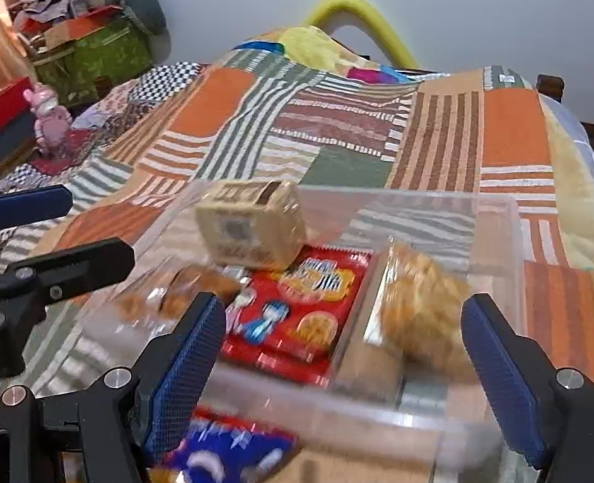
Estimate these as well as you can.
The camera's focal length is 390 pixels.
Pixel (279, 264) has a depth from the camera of 286 mm.
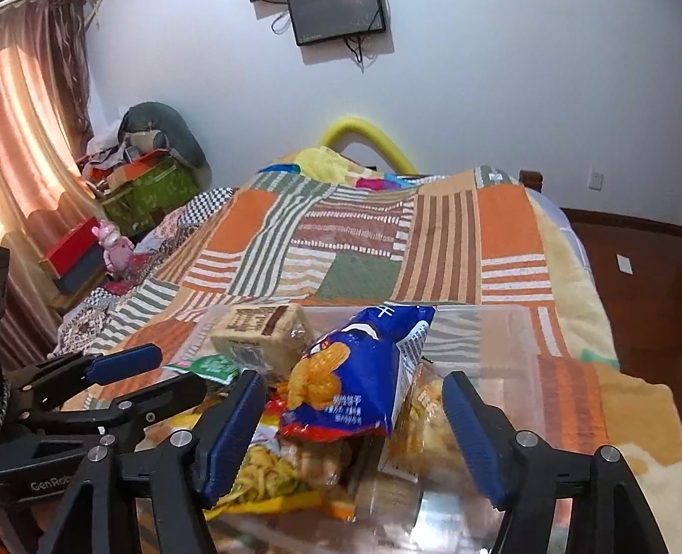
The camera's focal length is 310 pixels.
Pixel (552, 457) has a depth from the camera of 57 mm.
